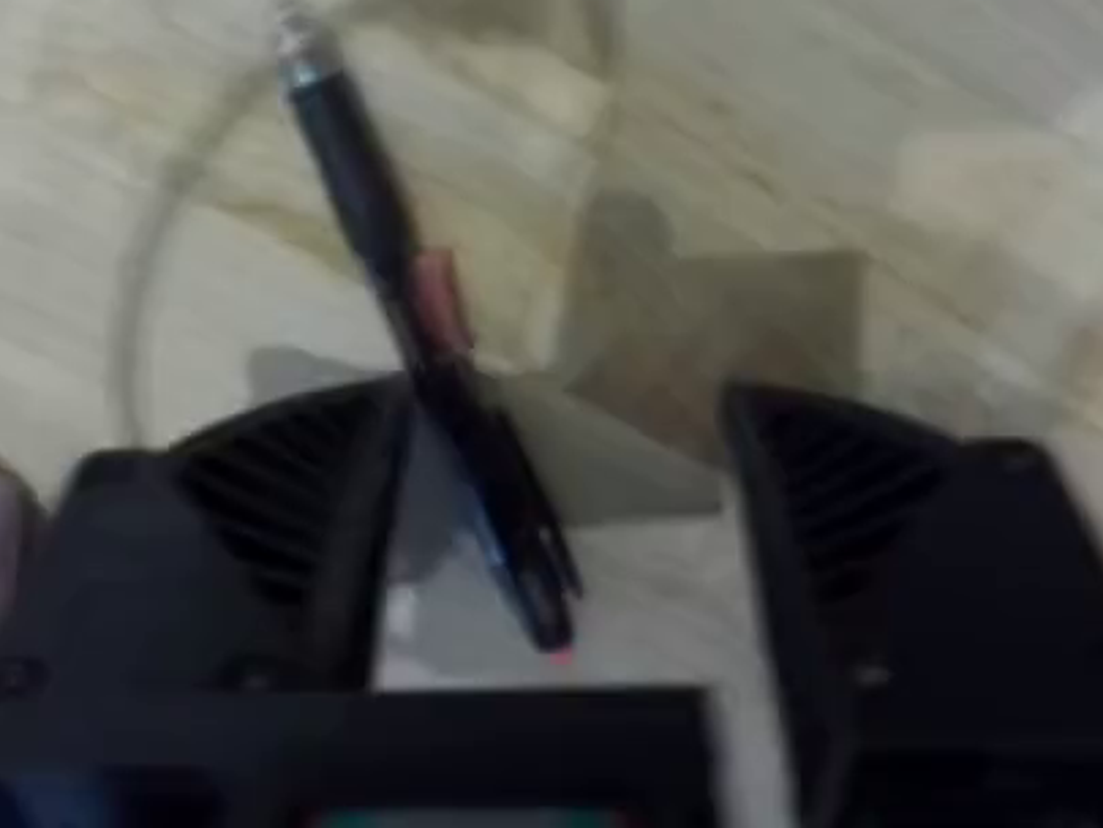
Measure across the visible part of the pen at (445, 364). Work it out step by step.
True size ~ 14.3 cm
Opposite edges: (286, 1), (567, 643)
Apparent size = sqrt((567 - 286)**2 + (643 - 1)**2) = 701 px
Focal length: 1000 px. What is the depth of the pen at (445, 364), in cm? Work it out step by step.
Distance = focal length * true size / apparent size = 1000 * 14.3 / 701 = 20.4 cm
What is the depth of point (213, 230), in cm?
19.9
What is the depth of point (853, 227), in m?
0.197
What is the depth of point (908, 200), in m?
0.195
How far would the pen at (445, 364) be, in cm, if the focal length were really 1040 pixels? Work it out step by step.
Distance = focal length * true size / apparent size = 1040 * 14.3 / 701 = 21.2 cm
